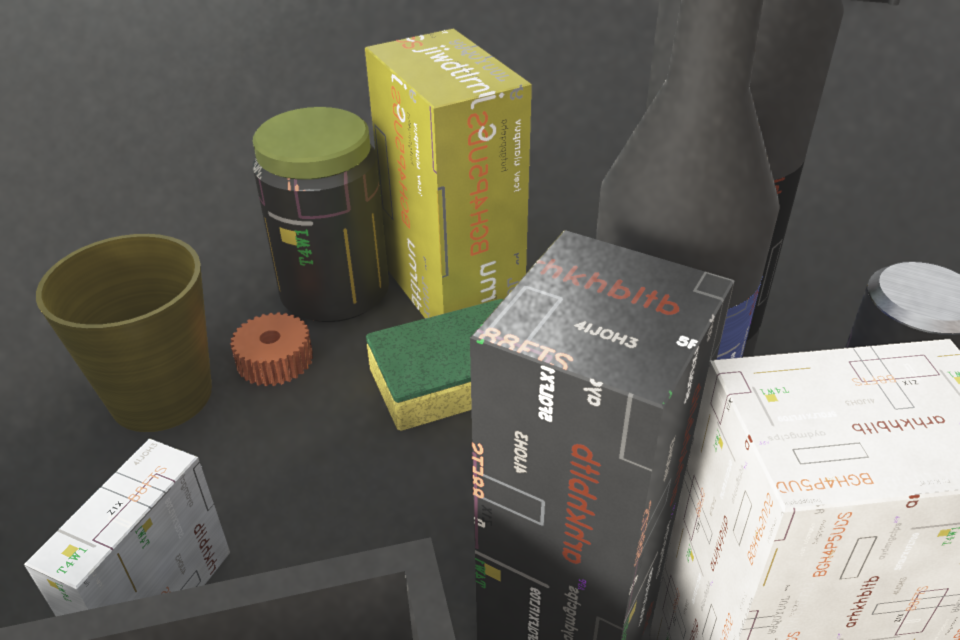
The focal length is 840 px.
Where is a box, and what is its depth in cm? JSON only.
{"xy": [450, 169], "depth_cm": 49.1}
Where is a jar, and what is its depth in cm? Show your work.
Position in the image: (322, 212)
Opposite edges: (309, 108), (330, 321)
Size in pixels = sqrt((330 - 309)^2 + (321 - 108)^2) = 214 px
Physical size ≈ 14.3 cm
Distance = focal length * physical size / size in pixels = 840 * 14.3 / 214 = 56.1 cm
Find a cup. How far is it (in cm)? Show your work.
Position in the image: (142, 351)
Opposite edges: (92, 243), (203, 406)
Size in pixels = sqrt((203 - 92)^2 + (406 - 243)^2) = 197 px
Physical size ≈ 11.7 cm
Distance = focal length * physical size / size in pixels = 840 * 11.7 / 197 = 49.9 cm
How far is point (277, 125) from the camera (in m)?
0.54
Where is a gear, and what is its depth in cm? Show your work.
Position in the image: (272, 349)
Opposite edges: (234, 358), (309, 339)
Size in pixels = sqrt((309 - 234)^2 + (358 - 339)^2) = 77 px
Physical size ≈ 4.9 cm
Distance = focal length * physical size / size in pixels = 840 * 4.9 / 77 = 53.5 cm
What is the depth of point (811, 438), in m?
0.26
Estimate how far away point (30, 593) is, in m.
0.43
